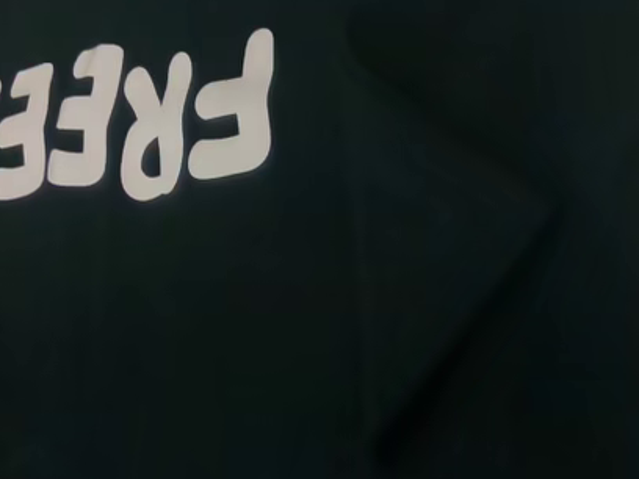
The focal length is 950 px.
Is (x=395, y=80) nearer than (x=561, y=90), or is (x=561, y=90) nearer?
(x=561, y=90)

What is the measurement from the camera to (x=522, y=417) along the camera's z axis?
0.723ft

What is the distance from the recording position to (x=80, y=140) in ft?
1.169

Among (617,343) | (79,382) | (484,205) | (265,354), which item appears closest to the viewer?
(617,343)

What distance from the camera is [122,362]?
31.5cm

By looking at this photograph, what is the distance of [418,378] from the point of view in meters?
0.240

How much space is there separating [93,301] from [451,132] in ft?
0.485

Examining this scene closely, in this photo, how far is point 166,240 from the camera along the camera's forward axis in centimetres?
31.5

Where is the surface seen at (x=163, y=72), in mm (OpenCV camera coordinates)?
(-54, -58, 335)

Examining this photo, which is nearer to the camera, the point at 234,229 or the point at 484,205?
the point at 484,205

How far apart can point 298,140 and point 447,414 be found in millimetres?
99

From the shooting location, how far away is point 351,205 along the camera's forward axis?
268 millimetres

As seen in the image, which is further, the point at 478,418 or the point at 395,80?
the point at 395,80

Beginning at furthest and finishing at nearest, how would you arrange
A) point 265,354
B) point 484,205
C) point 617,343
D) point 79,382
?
point 79,382
point 265,354
point 484,205
point 617,343

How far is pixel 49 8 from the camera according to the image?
1.277 ft

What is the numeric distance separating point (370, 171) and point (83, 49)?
0.154 meters

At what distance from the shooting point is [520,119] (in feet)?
0.787

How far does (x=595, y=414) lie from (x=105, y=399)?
17.1cm

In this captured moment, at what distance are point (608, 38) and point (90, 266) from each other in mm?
193

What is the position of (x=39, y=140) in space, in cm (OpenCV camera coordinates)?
(-10.8, -3.8, 37.4)

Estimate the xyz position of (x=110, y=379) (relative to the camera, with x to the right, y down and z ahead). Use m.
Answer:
(-0.070, 0.047, 0.317)

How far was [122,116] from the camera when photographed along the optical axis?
0.344 metres
